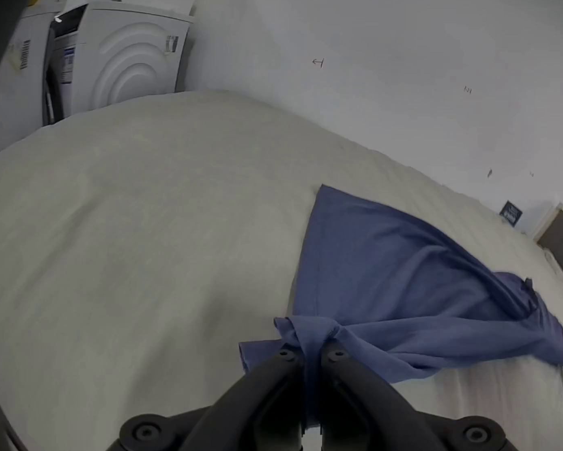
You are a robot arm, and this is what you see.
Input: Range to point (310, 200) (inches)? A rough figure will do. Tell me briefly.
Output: Along the camera's viewing axis, point (310, 200) is 13 in out.
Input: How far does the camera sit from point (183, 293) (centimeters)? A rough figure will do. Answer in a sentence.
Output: In this image, the depth of point (183, 293) is roughly 17 cm.
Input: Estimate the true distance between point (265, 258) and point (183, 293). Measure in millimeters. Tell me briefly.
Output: distance from point (265, 258) to point (183, 293) is roughly 86 mm
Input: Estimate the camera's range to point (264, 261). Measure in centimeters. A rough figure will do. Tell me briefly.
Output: Point (264, 261) sits 22 cm from the camera.
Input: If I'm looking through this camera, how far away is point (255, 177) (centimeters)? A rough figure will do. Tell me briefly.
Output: From the lens, point (255, 177) is about 34 cm away.
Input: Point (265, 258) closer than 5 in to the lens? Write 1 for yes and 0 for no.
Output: 0
